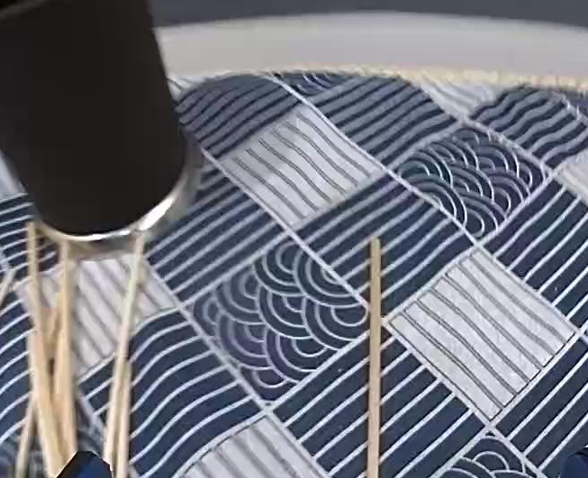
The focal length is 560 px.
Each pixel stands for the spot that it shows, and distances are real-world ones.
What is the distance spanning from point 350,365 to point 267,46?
0.936ft

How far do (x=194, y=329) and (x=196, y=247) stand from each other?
0.168 feet

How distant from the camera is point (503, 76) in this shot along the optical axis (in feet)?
1.245

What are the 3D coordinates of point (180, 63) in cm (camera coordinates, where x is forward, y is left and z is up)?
(44.7, 9.6, 14.9)

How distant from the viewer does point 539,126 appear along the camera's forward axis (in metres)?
0.340

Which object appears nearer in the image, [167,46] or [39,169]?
[39,169]

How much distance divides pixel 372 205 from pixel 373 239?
0.080ft

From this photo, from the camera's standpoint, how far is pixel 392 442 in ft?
0.777

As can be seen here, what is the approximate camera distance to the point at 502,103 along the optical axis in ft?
1.162

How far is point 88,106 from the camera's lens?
24.3 cm

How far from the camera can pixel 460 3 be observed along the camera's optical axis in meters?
0.399

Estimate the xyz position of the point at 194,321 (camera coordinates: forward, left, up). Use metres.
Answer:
(0.282, 0.051, -0.042)

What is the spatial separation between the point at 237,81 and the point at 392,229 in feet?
0.538

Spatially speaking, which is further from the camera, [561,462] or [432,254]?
[432,254]

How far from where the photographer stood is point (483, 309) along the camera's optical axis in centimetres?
27.1

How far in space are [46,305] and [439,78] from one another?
301 mm

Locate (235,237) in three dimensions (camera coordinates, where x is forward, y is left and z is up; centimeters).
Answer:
(31.1, 3.3, 0.1)

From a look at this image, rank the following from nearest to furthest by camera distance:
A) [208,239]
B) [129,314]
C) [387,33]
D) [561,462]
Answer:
[561,462] → [129,314] → [208,239] → [387,33]

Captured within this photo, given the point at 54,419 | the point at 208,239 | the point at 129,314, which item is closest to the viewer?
the point at 54,419

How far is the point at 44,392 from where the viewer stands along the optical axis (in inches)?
10.23

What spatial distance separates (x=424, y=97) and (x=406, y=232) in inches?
4.60

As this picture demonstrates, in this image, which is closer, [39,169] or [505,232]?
[39,169]

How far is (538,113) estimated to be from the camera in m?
0.347
